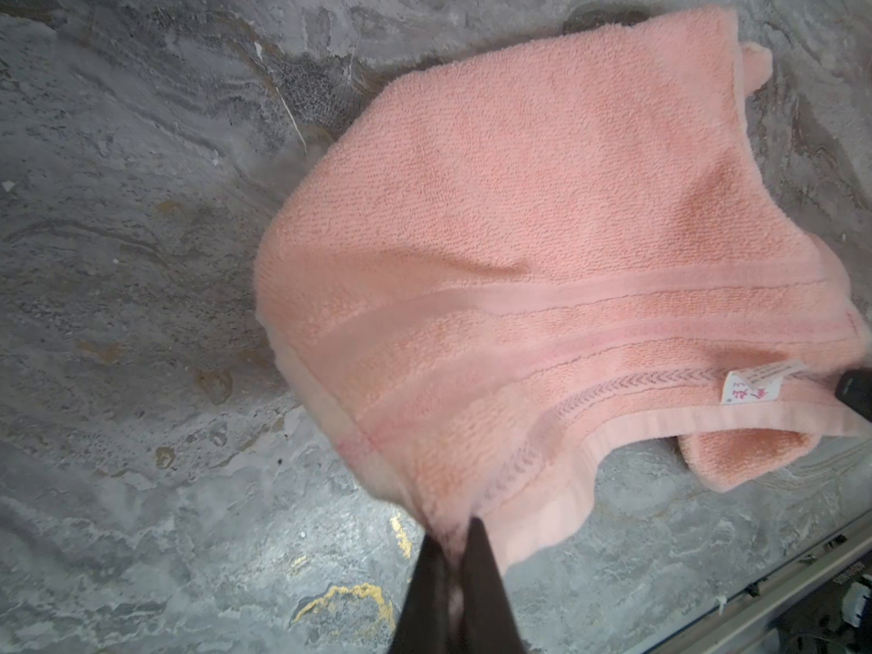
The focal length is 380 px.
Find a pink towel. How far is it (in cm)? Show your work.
Pixel: (531, 258)
Opposite edges: (469, 59), (608, 452)
Size in pixels = √((608 − 469)² + (452 − 59)²) = 417 px
Real size ≈ 20.8 cm
Distance from the camera = focal length × real size / size in pixels = 380 × 20.8 / 417 = 19.0 cm
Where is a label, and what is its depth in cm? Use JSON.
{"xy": [753, 385], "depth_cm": 21.3}
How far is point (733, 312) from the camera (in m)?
0.21
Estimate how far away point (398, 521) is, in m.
0.20
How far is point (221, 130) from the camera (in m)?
0.17
